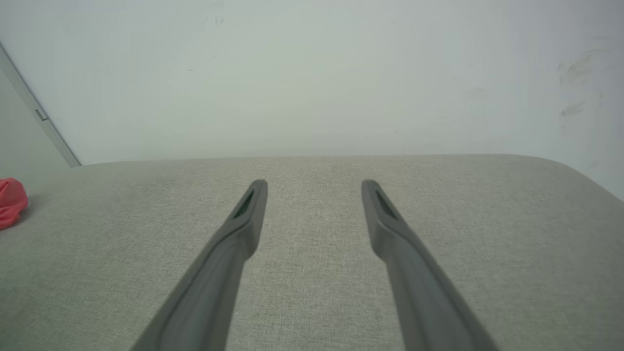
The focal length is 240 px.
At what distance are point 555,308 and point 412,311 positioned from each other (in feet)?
0.757

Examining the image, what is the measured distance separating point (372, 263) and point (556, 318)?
0.498ft

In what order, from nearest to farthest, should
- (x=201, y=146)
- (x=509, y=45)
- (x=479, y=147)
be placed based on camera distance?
1. (x=509, y=45)
2. (x=479, y=147)
3. (x=201, y=146)

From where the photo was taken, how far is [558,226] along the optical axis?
0.256 metres

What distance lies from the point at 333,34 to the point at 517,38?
0.360 m

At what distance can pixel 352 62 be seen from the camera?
0.508m

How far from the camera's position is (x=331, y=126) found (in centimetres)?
58.8

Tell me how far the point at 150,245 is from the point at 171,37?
48.9 centimetres

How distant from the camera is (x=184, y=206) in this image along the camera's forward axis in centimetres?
34.5

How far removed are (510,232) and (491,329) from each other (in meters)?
0.124

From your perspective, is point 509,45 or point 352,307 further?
point 509,45

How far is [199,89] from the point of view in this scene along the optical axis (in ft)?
1.937

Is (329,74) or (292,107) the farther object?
(292,107)

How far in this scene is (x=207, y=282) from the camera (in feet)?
0.210

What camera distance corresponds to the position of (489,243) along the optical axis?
244mm

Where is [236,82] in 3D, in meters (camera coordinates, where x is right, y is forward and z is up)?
(-0.176, 0.566, 0.215)

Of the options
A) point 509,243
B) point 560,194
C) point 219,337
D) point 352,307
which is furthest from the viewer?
point 560,194

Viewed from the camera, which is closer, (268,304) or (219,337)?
(219,337)

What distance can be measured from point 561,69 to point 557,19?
10.0cm

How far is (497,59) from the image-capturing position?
0.466 metres

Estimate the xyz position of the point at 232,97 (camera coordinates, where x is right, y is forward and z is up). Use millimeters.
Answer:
(-194, 587, 185)

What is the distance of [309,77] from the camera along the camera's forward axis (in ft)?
1.759

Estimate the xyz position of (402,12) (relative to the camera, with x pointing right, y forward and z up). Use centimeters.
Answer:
(17.6, 45.0, 30.7)
